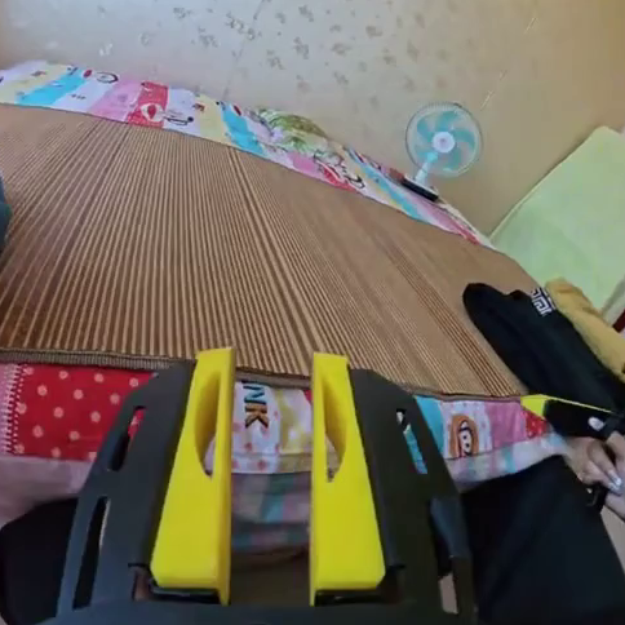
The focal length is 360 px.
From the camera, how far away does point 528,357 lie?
95.0 centimetres

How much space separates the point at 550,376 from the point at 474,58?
2276 mm

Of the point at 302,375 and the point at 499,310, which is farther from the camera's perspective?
the point at 499,310

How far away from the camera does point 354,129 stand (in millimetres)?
2235

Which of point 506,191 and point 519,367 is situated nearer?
point 519,367

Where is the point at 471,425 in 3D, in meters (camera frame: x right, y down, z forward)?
(0.330, 0.221, 0.684)

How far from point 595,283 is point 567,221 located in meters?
0.543

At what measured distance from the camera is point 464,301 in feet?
3.631

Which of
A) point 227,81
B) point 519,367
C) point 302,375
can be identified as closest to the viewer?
point 302,375

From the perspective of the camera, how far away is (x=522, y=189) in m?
2.743

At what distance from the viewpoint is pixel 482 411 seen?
2.368ft

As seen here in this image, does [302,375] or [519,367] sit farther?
[519,367]

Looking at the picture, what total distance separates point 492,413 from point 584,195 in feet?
8.845

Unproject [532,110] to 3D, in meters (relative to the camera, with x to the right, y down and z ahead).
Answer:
(1.697, -1.589, 2.332)

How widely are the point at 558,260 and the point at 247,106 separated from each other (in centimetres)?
250.4

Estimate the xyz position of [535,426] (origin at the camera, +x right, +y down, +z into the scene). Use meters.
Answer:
(0.560, 0.264, 0.786)

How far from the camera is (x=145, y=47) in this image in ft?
5.267

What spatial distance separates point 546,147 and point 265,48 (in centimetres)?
228.3

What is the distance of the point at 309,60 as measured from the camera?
1.909 metres

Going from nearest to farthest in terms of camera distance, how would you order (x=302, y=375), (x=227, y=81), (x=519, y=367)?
(x=302, y=375), (x=519, y=367), (x=227, y=81)

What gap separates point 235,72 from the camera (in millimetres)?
1847

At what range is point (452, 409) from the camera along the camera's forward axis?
0.677m

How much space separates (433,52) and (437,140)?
0.630 m
